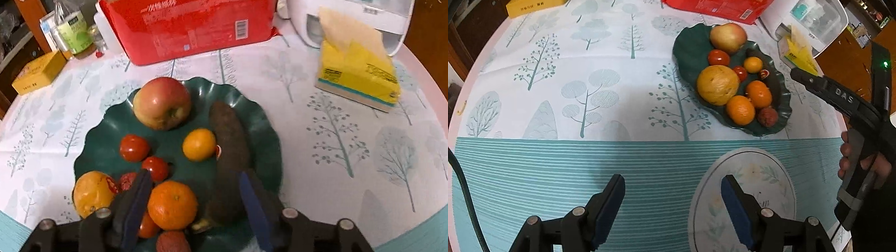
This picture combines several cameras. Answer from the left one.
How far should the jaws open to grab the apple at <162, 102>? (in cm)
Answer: It's about 6.4 centimeters across.
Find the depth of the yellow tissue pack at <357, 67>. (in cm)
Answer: The camera is 20.1 centimeters from the yellow tissue pack at <357, 67>.
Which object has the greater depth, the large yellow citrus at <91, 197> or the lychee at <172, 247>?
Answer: The large yellow citrus is more distant.
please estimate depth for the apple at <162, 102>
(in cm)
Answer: Maybe 21.9 centimeters.
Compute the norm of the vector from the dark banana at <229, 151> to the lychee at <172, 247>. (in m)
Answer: approx 0.102 meters
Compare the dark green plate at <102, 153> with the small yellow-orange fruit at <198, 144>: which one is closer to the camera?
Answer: I'd say the small yellow-orange fruit.
